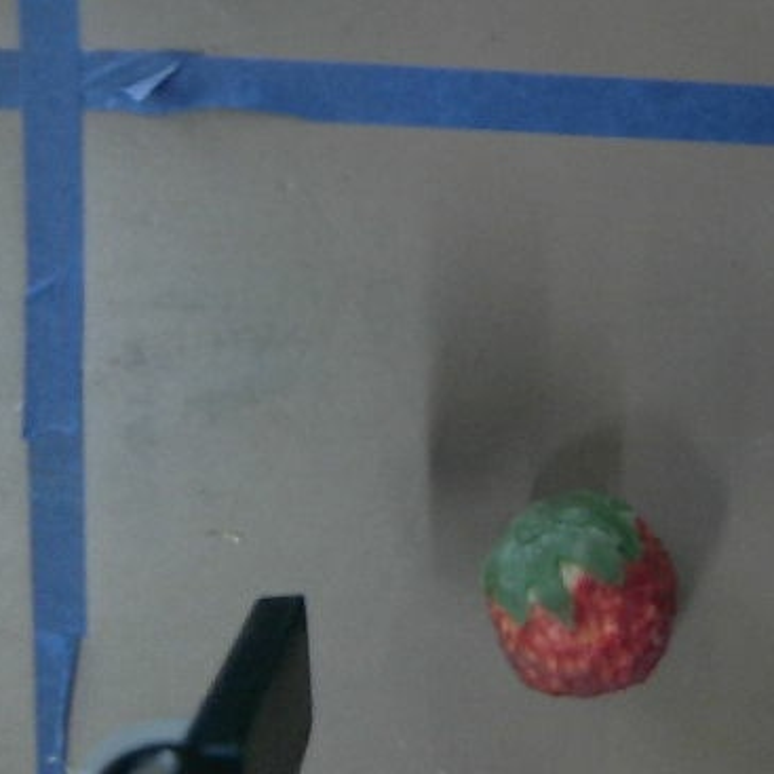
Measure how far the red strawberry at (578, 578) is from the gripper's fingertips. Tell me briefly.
The red strawberry at (578, 578) sits 0.5 in from the gripper's fingertips.

